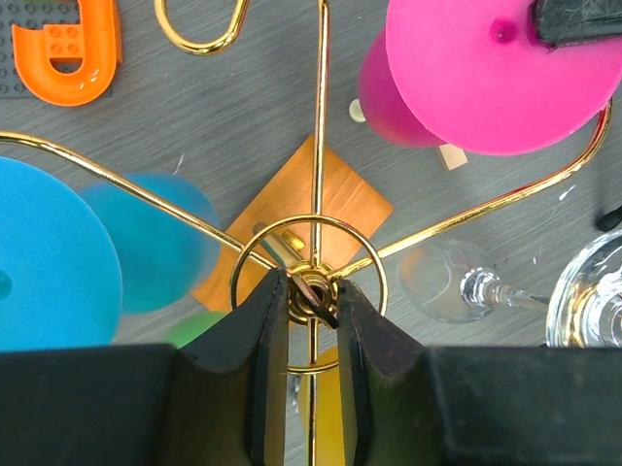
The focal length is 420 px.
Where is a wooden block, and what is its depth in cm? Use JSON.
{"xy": [354, 203], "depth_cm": 45.3}
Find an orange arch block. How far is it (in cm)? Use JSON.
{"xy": [86, 43], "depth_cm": 41.6}
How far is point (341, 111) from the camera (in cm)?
46.8
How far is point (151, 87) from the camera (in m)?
0.449
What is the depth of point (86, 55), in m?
0.416
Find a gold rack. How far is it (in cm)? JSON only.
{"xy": [317, 272], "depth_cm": 15.6}
